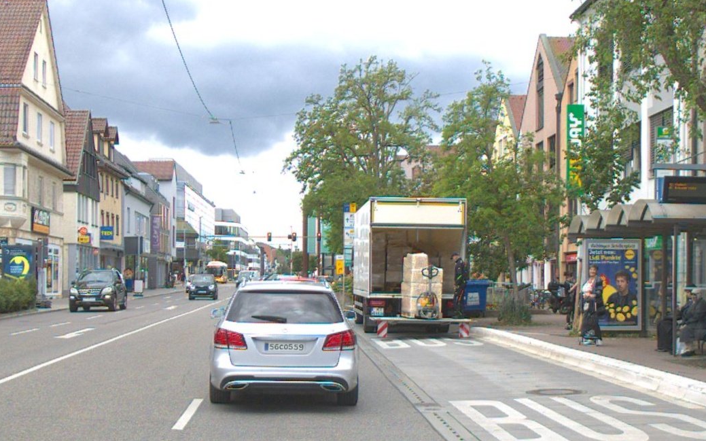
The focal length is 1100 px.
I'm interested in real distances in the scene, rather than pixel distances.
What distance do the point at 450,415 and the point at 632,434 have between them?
249cm

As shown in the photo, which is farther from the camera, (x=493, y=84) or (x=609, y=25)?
(x=493, y=84)

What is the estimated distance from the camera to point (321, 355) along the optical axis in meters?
12.3

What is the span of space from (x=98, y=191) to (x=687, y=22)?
6286 cm

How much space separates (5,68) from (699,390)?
4618 cm

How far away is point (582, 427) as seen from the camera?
1129cm

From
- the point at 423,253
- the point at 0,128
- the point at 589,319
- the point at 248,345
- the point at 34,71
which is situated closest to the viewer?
the point at 248,345

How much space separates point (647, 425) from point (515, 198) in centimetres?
2426

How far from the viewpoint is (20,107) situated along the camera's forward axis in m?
52.7

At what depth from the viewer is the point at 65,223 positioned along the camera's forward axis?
67638mm

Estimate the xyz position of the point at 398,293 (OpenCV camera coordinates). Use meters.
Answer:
(1.22, 1.85, 29.28)

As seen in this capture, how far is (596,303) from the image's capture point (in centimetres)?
2245

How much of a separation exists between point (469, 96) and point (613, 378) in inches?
820

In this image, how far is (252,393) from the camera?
12298 mm

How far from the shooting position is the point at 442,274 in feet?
90.6

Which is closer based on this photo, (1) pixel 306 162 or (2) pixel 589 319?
(2) pixel 589 319

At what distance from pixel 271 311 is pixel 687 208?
922 centimetres

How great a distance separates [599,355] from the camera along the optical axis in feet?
61.0

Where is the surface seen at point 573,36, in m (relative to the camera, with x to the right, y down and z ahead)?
(3.39, -2.69, 17.20)

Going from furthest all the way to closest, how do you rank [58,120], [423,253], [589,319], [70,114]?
[70,114] → [58,120] → [423,253] → [589,319]

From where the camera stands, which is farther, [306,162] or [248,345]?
[306,162]

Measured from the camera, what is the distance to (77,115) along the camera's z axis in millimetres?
72336

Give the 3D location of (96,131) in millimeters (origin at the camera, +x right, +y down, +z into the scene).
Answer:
(-18455, -6134, 78619)
